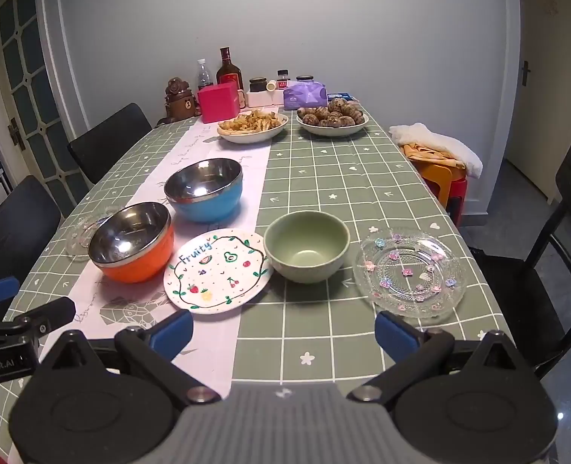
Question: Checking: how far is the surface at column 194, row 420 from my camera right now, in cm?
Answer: 4.7 centimeters

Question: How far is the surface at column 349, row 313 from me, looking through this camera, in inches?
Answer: 11.5 inches

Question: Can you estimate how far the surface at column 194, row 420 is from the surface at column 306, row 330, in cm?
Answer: 24.8 centimeters

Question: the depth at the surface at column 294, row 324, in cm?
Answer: 28.9 centimeters

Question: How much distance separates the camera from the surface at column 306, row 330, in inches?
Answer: 11.1 inches

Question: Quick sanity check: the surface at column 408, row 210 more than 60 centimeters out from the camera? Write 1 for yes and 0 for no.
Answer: 0

